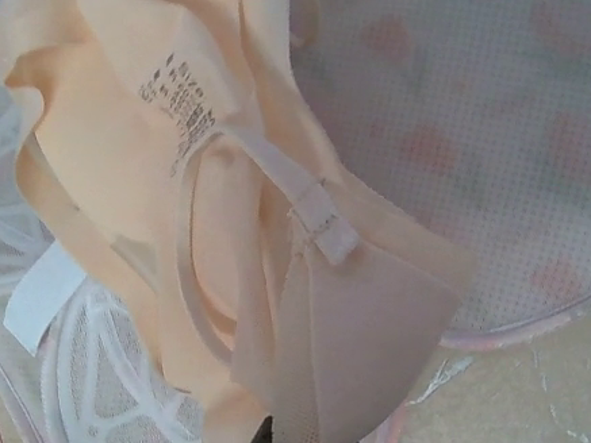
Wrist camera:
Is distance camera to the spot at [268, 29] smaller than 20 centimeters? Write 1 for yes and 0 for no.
1
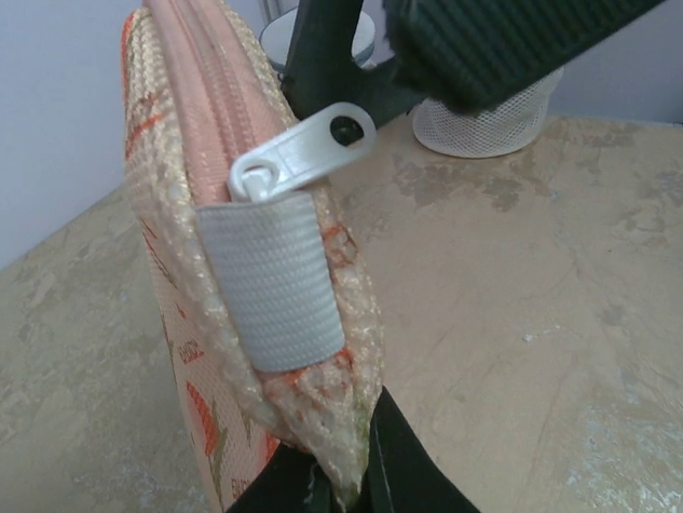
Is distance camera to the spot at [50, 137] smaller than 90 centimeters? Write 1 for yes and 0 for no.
1
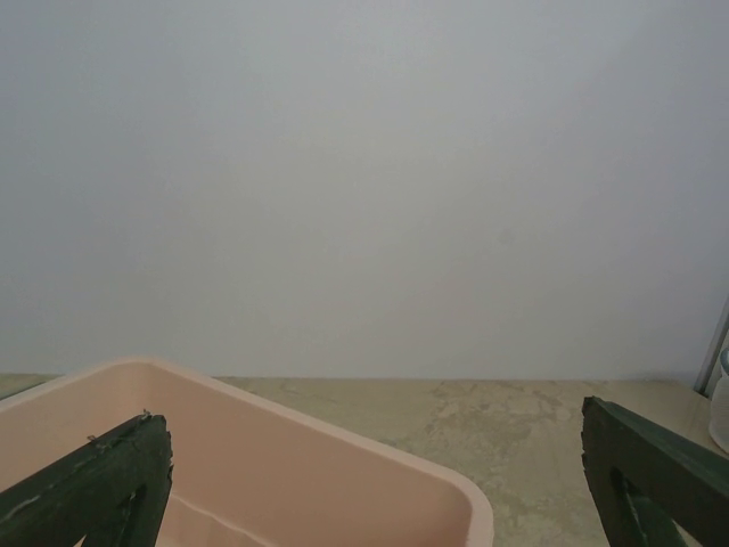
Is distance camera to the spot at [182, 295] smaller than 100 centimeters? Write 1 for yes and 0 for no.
1
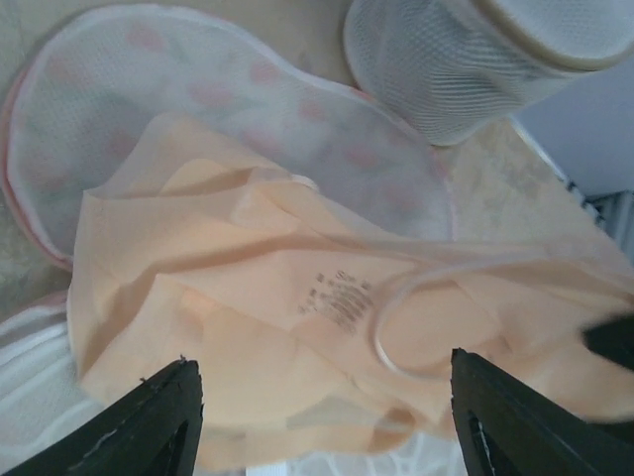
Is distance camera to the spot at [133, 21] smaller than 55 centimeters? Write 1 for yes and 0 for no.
1
